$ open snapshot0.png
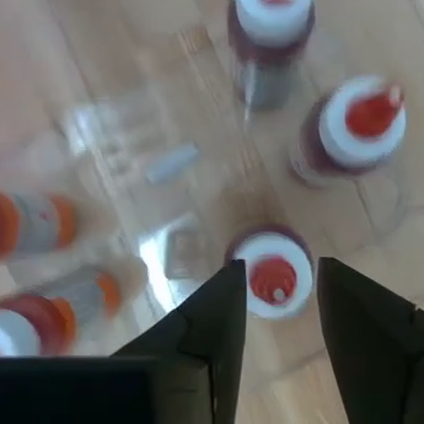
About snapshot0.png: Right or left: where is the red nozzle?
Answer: right
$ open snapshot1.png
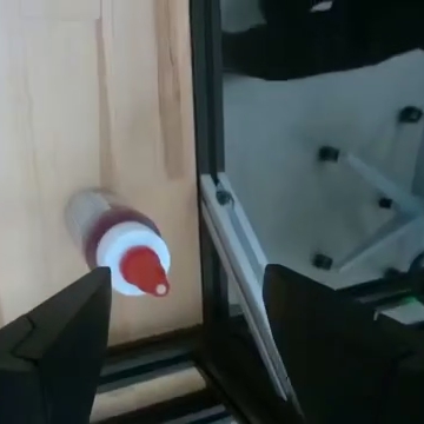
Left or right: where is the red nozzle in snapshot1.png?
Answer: left
